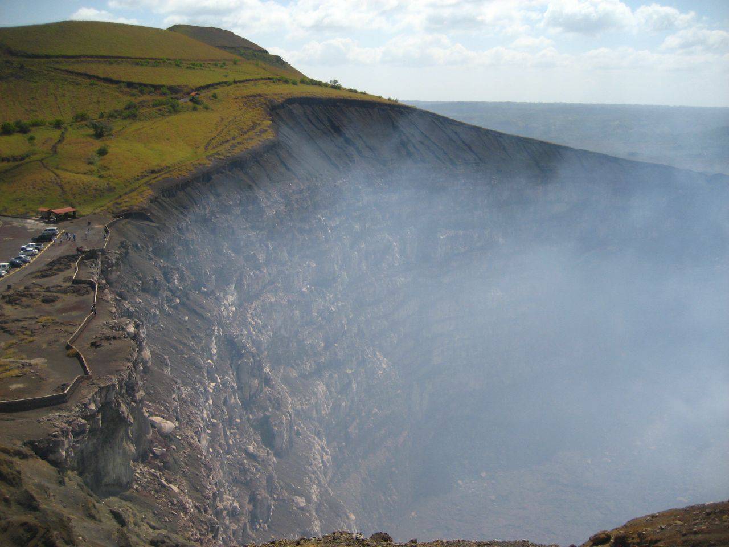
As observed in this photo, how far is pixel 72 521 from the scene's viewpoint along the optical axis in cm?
2228

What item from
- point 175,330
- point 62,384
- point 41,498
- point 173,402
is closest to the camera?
point 41,498

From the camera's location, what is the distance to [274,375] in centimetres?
6662

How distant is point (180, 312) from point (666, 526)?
42.7 metres

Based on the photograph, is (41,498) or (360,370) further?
(360,370)

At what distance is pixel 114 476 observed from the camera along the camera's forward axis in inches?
1163

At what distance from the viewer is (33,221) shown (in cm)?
5638

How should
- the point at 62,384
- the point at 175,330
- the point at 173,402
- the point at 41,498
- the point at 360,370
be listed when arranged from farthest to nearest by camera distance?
the point at 360,370, the point at 175,330, the point at 173,402, the point at 62,384, the point at 41,498

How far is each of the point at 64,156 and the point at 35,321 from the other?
1601 inches

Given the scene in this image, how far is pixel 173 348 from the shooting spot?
4838cm

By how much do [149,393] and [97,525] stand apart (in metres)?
16.1

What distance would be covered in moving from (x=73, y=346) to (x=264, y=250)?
36.5 m

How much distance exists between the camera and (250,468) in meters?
51.7

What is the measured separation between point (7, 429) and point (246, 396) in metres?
33.5

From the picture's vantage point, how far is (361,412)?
77.3 meters

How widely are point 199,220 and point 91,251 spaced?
16.1m

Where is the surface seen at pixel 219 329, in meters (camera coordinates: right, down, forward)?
(-14.86, 5.69, 56.75)

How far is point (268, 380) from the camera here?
61.8m

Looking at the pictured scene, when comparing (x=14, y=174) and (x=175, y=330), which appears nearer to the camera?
(x=175, y=330)

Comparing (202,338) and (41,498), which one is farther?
(202,338)

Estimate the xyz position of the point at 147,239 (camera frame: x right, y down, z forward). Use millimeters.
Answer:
(-21010, -3277, 53531)

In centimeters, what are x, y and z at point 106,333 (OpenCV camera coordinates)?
(-1642, 383, 3528)

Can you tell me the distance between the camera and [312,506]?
189 ft
